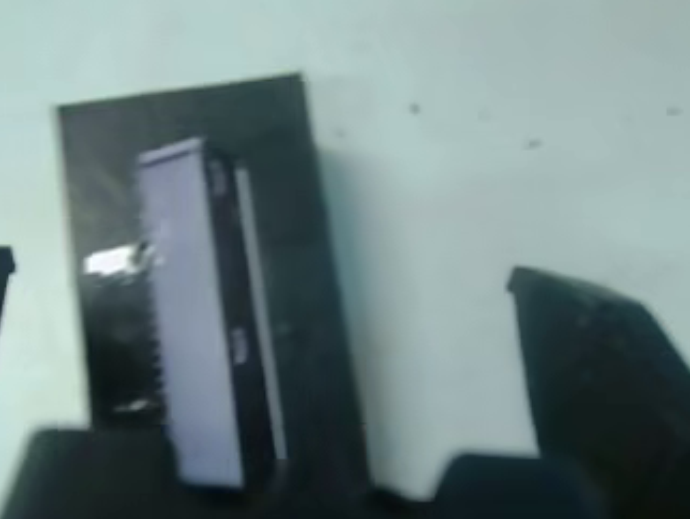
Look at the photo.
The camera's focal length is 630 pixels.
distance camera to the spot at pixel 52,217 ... 16.3 cm
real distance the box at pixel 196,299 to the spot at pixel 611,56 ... 12.8 cm
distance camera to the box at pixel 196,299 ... 13.2 cm
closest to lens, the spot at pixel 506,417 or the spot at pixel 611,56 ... The spot at pixel 506,417
